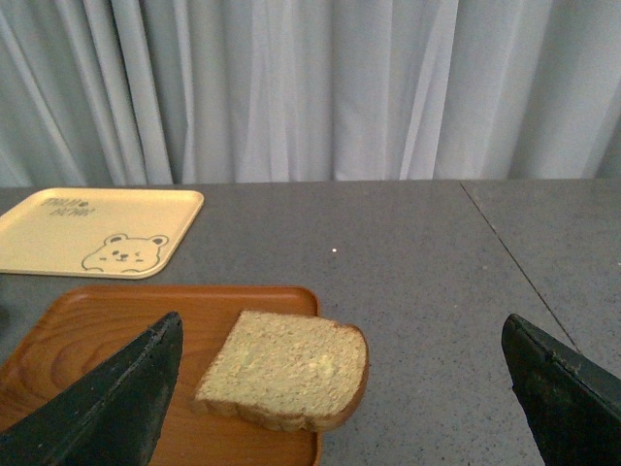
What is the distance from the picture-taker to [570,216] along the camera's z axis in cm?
61.5

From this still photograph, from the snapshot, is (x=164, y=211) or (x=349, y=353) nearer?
(x=349, y=353)

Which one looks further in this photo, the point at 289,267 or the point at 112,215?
the point at 112,215

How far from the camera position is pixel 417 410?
0.340 m

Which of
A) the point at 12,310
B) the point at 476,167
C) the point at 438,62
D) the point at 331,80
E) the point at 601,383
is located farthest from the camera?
the point at 476,167

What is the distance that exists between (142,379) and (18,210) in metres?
0.710

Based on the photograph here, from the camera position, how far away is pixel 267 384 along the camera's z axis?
0.339 metres

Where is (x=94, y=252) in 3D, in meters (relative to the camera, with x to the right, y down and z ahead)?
(-0.302, 0.021, 0.537)

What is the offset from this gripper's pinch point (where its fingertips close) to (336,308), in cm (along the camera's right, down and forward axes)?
(2.1, 5.9, 34.5)

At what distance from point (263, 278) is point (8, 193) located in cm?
54.8

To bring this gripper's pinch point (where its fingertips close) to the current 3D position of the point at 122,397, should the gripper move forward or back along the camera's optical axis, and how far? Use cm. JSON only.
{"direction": "back", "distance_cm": 2.8}

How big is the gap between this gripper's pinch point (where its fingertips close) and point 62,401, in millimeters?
62

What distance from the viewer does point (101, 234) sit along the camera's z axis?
0.575m

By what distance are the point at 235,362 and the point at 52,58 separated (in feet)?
1.913

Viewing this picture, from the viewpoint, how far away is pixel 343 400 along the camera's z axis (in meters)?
0.322

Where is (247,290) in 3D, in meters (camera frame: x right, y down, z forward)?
(-0.075, 0.063, 0.463)

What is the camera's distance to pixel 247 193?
2.261 ft

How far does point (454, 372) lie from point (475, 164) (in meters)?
0.435

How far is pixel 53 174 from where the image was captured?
71.6cm

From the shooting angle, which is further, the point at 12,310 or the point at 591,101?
the point at 591,101

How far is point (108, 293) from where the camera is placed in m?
0.466

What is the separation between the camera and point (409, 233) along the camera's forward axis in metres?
0.572

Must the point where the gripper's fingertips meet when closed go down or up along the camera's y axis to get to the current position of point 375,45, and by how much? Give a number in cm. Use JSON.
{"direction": "up", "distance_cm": 30.3}

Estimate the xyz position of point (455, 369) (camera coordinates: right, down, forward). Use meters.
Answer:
(0.141, 0.128, 0.374)

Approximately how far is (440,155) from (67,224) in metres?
0.628

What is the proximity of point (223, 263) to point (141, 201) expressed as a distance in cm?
24.9

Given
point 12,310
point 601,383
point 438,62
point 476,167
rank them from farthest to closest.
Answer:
point 476,167 > point 438,62 > point 12,310 > point 601,383
